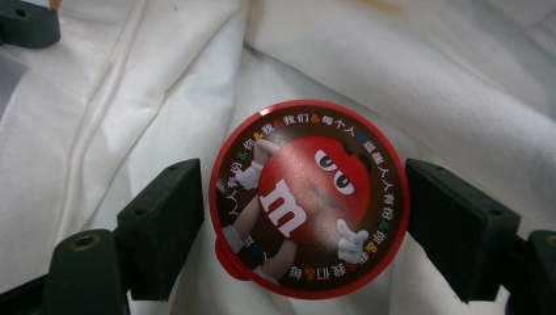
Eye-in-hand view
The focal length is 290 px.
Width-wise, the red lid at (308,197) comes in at 6.2 cm.
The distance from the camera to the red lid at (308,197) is 8.7 cm.
